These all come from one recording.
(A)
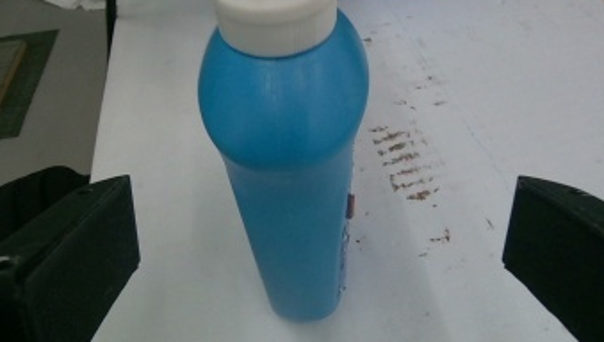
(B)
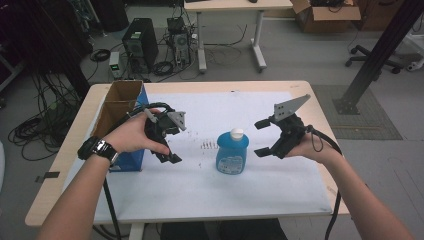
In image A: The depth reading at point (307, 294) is 19.1 centimeters.
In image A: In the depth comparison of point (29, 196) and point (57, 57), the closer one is point (29, 196).
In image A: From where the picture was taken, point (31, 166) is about 116.8 centimeters away.
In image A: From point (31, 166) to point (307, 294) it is 129.8 centimeters.
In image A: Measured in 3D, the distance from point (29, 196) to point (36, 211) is 1.8 centimeters.
